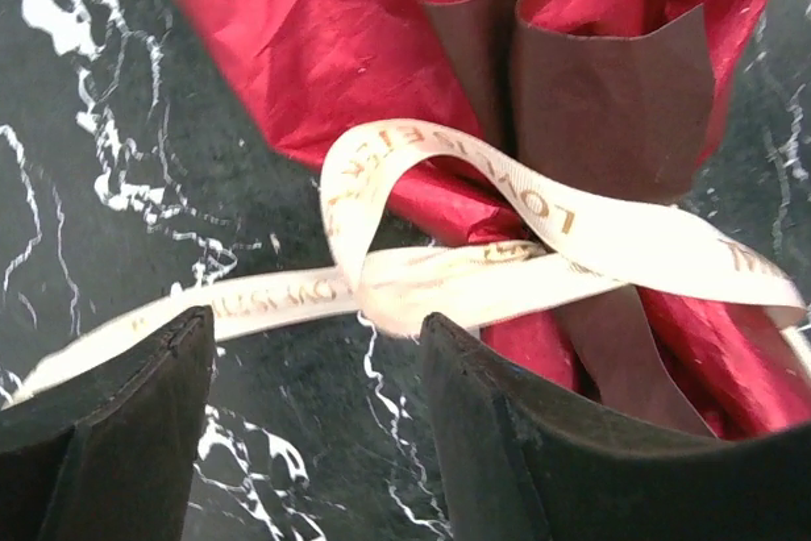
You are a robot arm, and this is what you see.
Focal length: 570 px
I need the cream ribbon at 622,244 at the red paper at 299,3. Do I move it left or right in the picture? Left
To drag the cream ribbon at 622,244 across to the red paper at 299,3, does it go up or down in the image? Up
